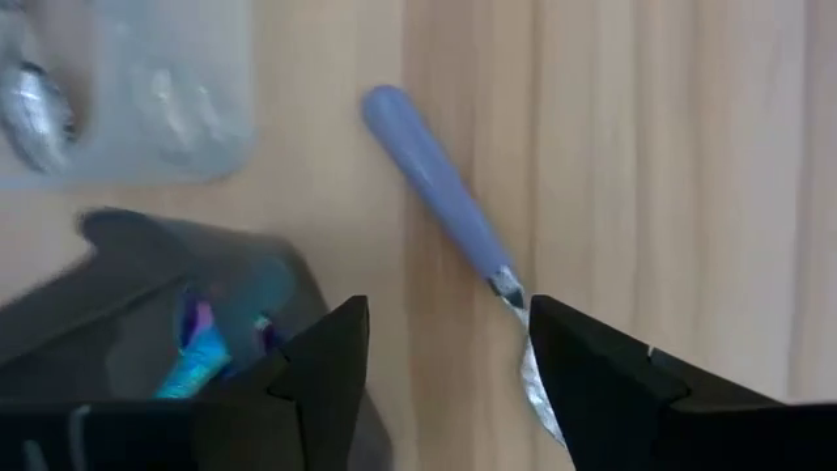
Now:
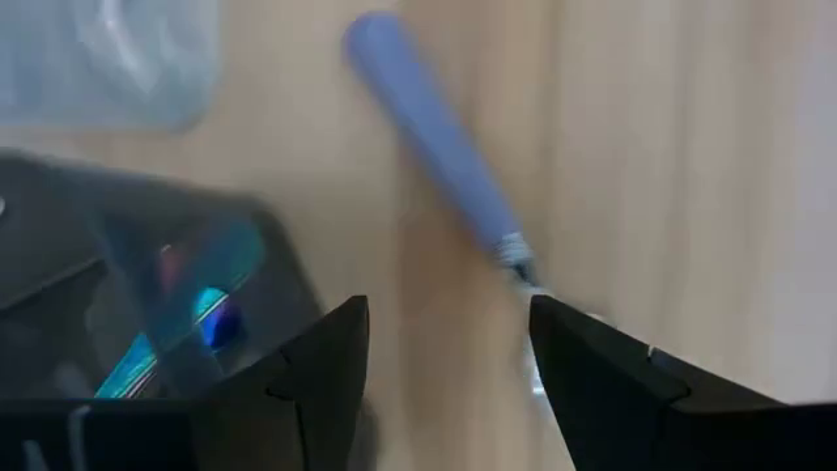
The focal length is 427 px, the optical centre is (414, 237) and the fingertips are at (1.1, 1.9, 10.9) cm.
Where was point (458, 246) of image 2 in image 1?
[458, 281]
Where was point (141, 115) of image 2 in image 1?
[185, 170]
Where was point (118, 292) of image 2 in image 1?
[161, 319]
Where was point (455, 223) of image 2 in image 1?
[455, 259]
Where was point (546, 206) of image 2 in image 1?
[532, 246]
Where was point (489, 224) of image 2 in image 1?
[484, 260]
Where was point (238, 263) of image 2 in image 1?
[269, 295]
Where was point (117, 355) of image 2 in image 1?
[159, 376]
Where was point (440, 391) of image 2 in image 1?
[445, 403]
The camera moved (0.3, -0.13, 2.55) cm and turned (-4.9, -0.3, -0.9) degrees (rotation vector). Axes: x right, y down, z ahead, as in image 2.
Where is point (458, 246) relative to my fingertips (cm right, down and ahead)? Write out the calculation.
Match in image 1: (458, 281)
Lens distortion: small
Without the rotation = (458, 281) rotated by (4.9, 0.3, 0.9) degrees = (460, 245)
Parallax in x = 460 - 458 = 2 px, too small to triangulate
Depth by eye ≈ 15.4 cm
Right of the camera = (x - centre x) · depth / focal length = (458 - 414) · 15.4 / 427 = 1.6 cm
Down from the camera = (y - centre y) · depth / focal length = (246 - 237) · 15.4 / 427 = 0.3 cm
Offset = (right, down, depth) - fingertips = (1.6, 0.3, 15.4) - (1.1, 1.9, 10.9) = (0.5, -1.6, 4.5) cm
Between the fingers? no
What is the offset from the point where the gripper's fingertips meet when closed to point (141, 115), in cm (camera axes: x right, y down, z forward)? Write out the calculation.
Match in image 1: (185, 170)
Lens distortion: small
Without the rotation = (185, 170) rotated by (4.9, 0.3, 0.9) degrees = (185, 129)
Parallax in x = 185 - 141 = 44 px
Pixels from centre = 185 - 414 = -229 px
Depth = (focal length · move right - pixels from centre · move ahead) / parallax = (427 · 0.3 - (-229) · 2.55) / 44 = (128.1 - (-583.95)) / 44 = 712.05 / 44 = 16.2 cm
Right of the camera ≈ -10.5 cm
Down from the camera ≈ -4.7 cm
Offset = (right, down, depth) - fingertips = (-10.5, -4.7, 16.2) - (1.1, 1.9, 10.9) = (-11.6, -6.6, 5.3) cm
Between the fingers? no
